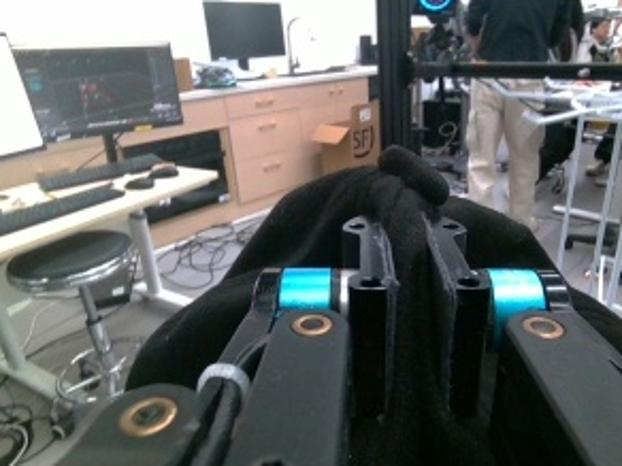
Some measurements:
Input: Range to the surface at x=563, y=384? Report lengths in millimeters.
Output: From where the picture was taken, the surface at x=563, y=384 is about 58 millimeters away.
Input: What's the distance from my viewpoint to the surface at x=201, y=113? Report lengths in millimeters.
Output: The range from the camera to the surface at x=201, y=113 is 2796 millimeters.
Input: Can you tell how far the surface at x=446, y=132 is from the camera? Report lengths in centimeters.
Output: The surface at x=446, y=132 has a depth from the camera of 397.8 centimeters.
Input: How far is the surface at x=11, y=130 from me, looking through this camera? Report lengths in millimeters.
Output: The depth of the surface at x=11, y=130 is 1527 millimeters.
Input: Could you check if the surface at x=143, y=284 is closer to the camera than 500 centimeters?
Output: yes
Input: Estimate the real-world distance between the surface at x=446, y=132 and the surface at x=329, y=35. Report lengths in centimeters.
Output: In the real scene, the surface at x=446, y=132 and the surface at x=329, y=35 are separated by 129.4 centimeters, point to point.
